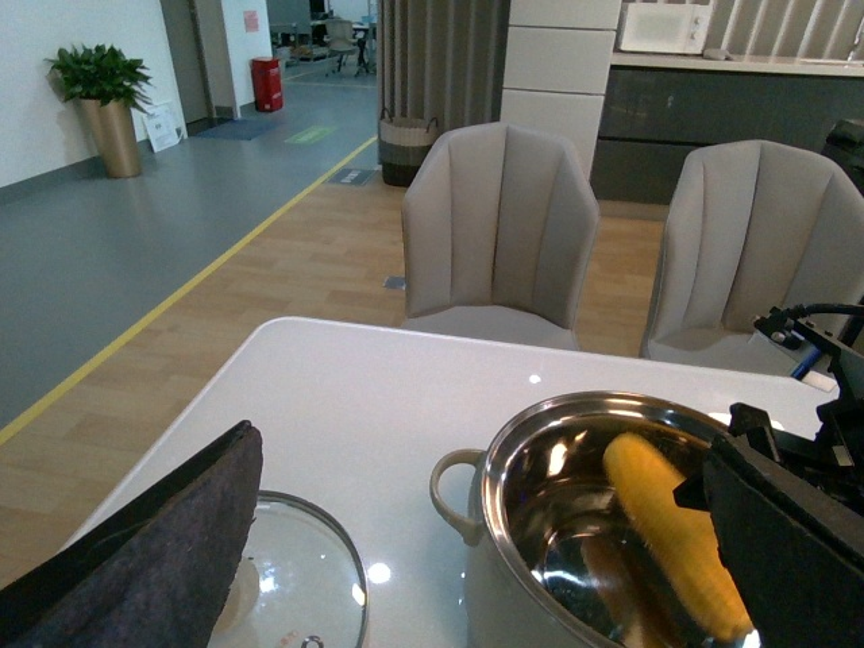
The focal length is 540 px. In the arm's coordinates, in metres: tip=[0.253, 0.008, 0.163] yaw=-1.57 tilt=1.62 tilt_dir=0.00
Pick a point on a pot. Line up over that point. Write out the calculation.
Pot: at (544, 506)
Going straight down, the gripper lands: below the picture
Gap right in the picture ≈ 0.094 m
Gap up in the picture ≈ 0.248 m
Picture right, in the arm's axes = (cos(yaw), sin(yaw)) = (cos(-1.57), sin(-1.57)) = (0.001, -1.000)
Picture up, in the arm's axes = (-sin(yaw), cos(yaw)) = (1.000, 0.001)
Move = gap right × picture right + gap up × picture up = 0.094 × (0.001, -1.000) + 0.248 × (1.000, 0.001) = (0.248, -0.094) m
New position = tip + move = (0.253, 0.008) + (0.248, -0.094) = (0.501, -0.086) m
Length of the move = √(0.248² + (-0.094)²) = 0.265 m
Lined up before moving (within 0.02 m)? 0.265 ≥ 0.02, so no
